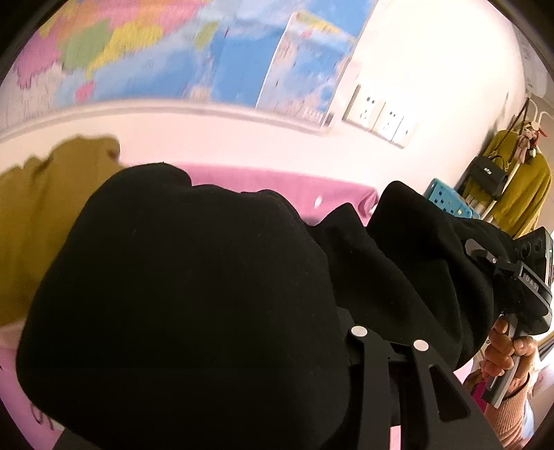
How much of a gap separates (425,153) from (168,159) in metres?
0.718

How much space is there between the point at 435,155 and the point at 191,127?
76.3cm

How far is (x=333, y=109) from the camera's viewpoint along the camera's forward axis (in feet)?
1.125

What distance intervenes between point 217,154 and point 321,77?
0.755ft

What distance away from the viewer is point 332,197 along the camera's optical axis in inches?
19.62

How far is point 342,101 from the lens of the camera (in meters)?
0.333

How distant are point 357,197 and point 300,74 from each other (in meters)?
0.360

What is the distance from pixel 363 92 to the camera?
0.326 m

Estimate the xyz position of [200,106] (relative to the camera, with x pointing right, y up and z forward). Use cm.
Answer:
(-11.5, 20.1, 26.3)

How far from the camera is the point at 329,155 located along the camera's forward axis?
16.89 inches

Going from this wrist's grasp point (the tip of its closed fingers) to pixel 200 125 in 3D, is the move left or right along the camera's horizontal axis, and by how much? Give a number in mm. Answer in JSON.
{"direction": "left", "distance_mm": 118}

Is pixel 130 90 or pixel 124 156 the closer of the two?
pixel 130 90

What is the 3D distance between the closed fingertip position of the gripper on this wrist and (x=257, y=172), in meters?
0.301

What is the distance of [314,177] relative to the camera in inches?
17.65

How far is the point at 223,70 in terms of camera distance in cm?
23.2

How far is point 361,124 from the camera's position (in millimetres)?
386

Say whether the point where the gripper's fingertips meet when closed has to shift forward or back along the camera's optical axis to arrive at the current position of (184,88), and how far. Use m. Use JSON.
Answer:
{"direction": "forward", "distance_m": 0.100}

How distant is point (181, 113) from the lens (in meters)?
0.259

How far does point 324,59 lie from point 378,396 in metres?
0.414

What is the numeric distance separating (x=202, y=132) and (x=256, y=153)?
0.356 ft

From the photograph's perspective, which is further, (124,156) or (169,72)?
(124,156)

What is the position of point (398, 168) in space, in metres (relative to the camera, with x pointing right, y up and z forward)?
(0.368, 0.214, 0.544)

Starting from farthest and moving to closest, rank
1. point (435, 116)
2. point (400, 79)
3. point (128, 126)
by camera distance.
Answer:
point (435, 116) → point (400, 79) → point (128, 126)

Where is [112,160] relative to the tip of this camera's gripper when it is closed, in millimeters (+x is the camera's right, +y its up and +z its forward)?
(-196, 129, 56)

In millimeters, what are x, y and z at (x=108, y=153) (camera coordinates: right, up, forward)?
(-218, 112, 196)

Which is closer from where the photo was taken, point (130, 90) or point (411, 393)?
point (411, 393)

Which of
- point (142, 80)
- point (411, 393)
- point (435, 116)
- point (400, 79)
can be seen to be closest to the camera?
point (411, 393)
